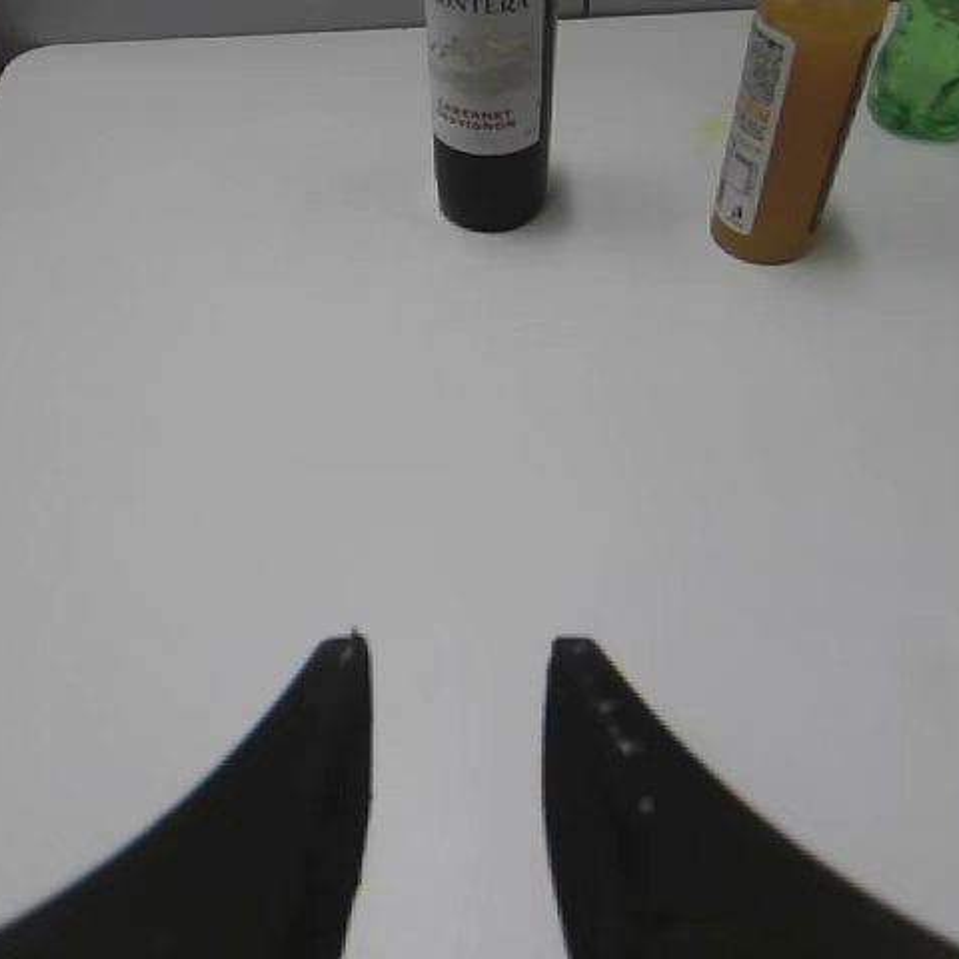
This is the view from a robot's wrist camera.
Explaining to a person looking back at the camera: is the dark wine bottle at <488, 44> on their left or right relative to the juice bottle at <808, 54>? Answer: right
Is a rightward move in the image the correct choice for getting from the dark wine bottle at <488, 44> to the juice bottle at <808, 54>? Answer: yes
